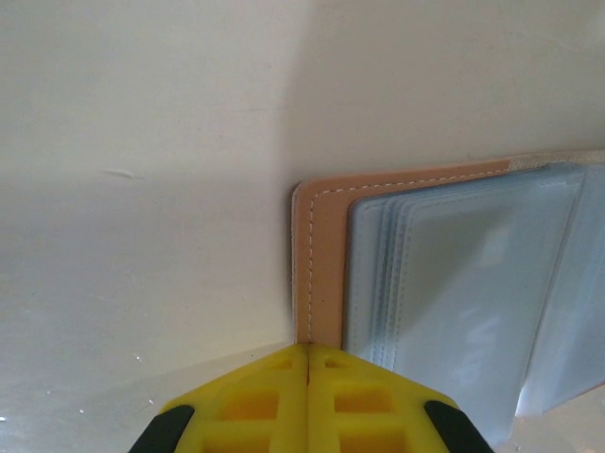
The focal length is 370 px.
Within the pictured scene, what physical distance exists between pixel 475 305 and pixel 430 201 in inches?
1.44

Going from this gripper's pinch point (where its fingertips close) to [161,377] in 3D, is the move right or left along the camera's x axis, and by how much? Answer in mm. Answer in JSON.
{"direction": "left", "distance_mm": 34}

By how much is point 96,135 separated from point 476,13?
0.081 meters

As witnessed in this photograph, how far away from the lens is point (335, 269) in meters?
0.085

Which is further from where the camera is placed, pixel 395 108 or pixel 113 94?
pixel 395 108

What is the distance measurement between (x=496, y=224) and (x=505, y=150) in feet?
0.069

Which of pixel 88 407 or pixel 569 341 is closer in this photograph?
pixel 88 407

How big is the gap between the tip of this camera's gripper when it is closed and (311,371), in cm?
1.9

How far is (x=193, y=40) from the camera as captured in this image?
62 mm

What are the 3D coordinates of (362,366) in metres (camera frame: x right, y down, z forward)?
(0.012, 0.029, 0.077)

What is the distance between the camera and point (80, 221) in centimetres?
6.5

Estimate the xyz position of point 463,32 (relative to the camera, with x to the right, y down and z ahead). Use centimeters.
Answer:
(3.5, -4.2, 8.0)

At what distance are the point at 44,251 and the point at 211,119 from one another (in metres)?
0.038

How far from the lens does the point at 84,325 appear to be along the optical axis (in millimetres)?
72

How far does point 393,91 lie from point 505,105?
0.111 ft

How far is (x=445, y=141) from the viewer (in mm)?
89

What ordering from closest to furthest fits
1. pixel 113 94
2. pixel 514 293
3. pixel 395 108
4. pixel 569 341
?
pixel 113 94, pixel 395 108, pixel 514 293, pixel 569 341

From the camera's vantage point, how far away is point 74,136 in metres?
0.060

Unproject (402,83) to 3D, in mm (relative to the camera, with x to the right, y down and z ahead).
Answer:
(21, -31, 79)

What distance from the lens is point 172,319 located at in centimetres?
7.9

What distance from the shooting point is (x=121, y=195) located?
6.6cm

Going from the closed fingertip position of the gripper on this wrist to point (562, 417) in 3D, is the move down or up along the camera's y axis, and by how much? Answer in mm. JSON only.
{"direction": "down", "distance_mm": 57}

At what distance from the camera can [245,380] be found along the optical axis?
0.072 m

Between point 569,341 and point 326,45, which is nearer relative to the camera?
point 326,45

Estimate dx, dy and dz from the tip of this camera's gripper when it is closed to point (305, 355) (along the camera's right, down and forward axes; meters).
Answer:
(-0.001, -0.006, -0.010)

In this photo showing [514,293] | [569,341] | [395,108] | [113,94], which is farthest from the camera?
[569,341]

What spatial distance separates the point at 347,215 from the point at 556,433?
18.4 centimetres
